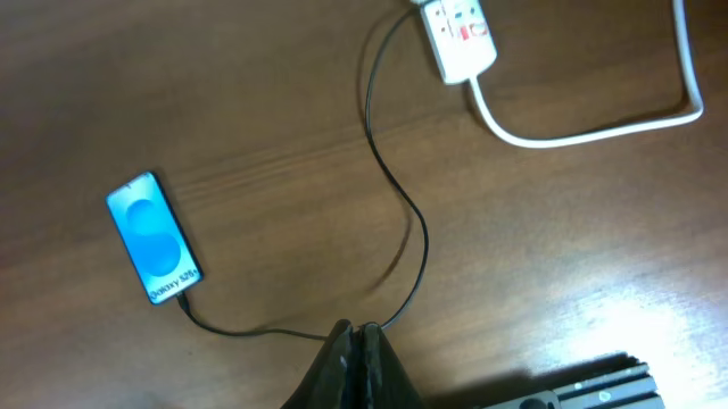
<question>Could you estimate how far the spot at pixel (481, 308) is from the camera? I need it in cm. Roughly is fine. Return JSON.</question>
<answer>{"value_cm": 42}</answer>
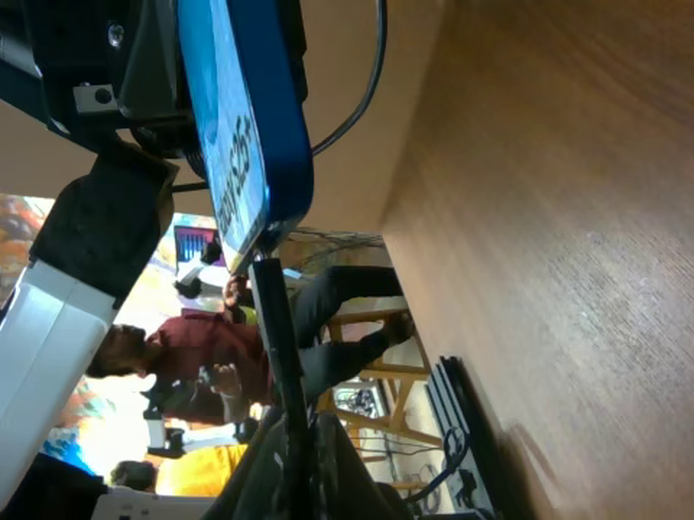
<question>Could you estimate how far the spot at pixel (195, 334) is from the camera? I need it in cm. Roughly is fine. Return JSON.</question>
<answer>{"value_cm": 170}</answer>
